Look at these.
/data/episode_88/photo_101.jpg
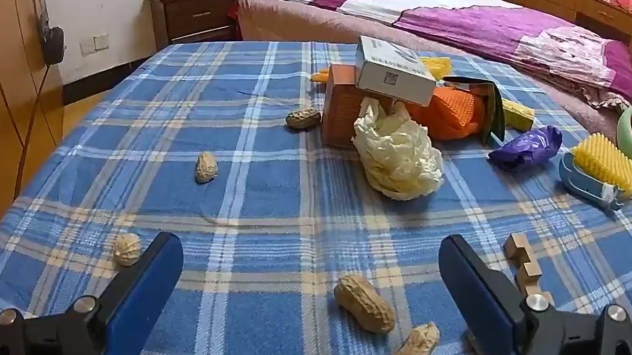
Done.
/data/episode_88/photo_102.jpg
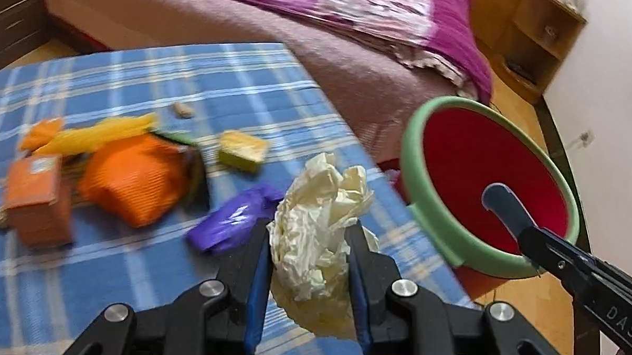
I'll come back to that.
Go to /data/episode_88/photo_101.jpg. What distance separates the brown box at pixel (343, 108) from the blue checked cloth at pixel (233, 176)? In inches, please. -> 3.5 in
